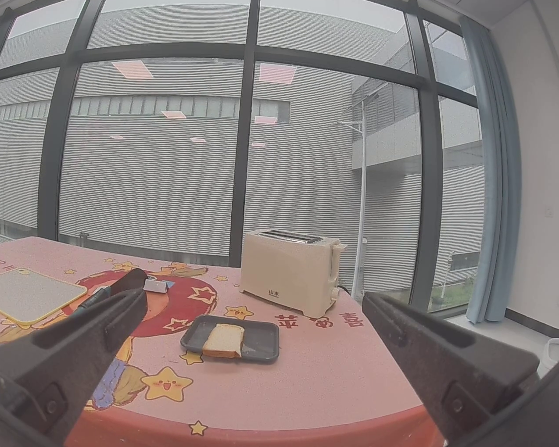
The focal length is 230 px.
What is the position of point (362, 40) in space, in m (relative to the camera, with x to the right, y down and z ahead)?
(0.719, -1.441, 1.445)

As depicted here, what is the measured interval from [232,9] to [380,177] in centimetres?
176.2

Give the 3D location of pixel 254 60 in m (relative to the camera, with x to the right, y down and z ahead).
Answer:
(-0.151, -1.096, 1.305)

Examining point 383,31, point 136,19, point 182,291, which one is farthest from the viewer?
point 383,31

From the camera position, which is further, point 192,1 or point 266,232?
point 192,1

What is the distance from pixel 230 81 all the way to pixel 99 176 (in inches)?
47.14

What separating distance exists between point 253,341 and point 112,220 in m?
1.561

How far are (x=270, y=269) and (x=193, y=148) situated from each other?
3.996ft

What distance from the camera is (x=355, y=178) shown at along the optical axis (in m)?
1.597

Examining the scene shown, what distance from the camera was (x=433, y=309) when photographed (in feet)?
6.167

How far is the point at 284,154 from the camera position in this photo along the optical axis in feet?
4.889

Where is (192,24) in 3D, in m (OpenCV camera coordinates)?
(-0.646, -1.512, 1.267)

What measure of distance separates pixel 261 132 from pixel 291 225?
658mm

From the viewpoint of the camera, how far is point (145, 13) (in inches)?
46.60

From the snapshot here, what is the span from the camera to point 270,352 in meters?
0.368

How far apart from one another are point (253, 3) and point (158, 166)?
1.418m

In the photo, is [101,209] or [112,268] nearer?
[112,268]

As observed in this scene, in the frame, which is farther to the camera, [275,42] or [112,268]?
[275,42]

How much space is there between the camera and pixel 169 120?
1.382m

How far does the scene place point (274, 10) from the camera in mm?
1304

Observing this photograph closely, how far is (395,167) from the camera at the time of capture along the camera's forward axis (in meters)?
1.639

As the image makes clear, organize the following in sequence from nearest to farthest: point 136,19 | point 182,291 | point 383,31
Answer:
1. point 182,291
2. point 136,19
3. point 383,31

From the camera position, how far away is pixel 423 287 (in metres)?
1.706
